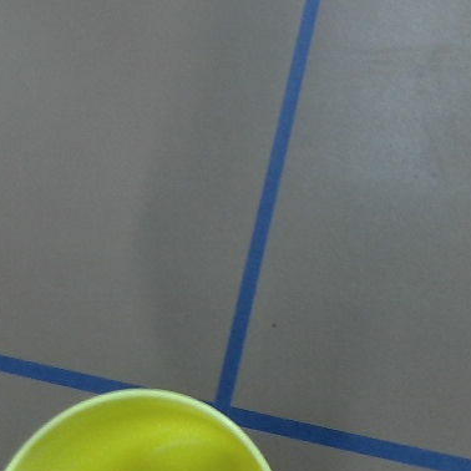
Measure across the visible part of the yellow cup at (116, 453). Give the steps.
Real size ≈ 7.3 cm
Endpoints: (18, 453), (259, 453)
Apparent size = 259 - 18 = 241 px
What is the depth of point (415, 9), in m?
0.38
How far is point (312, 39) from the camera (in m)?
0.38
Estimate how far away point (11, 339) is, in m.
0.35
